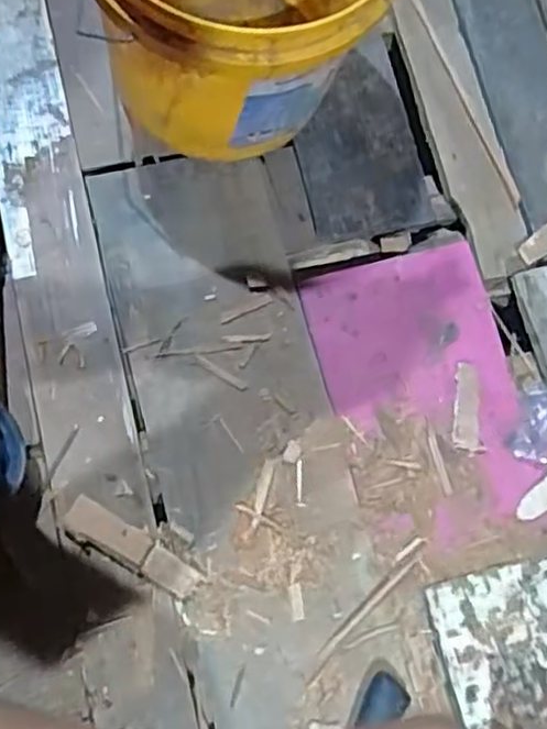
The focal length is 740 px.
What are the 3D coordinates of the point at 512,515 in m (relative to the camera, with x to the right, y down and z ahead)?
(0.222, 0.138, 0.716)

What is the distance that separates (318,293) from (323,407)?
11.3 centimetres

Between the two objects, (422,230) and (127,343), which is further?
(422,230)

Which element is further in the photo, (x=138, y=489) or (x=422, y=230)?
(x=422, y=230)

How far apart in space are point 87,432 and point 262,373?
0.171 meters

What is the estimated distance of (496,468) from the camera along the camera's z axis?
72.0 cm

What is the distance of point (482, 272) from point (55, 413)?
44.2cm

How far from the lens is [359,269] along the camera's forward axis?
2.427ft

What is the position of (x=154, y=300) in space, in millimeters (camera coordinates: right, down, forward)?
(-116, -64, 716)

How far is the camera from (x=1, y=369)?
687 mm

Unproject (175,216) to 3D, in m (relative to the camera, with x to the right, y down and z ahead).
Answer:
(-0.100, -0.152, 0.738)

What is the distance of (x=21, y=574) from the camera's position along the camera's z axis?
2.156ft

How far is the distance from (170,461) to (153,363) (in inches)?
3.65

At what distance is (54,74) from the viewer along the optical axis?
0.738 m

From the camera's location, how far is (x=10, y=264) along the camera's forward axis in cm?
70.3

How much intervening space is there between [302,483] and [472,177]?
1.175ft

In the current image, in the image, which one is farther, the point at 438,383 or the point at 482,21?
the point at 482,21

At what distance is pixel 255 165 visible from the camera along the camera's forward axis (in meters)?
0.755

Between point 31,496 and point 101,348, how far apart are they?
0.146m

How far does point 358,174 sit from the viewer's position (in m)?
0.762

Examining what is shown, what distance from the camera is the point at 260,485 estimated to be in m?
0.693
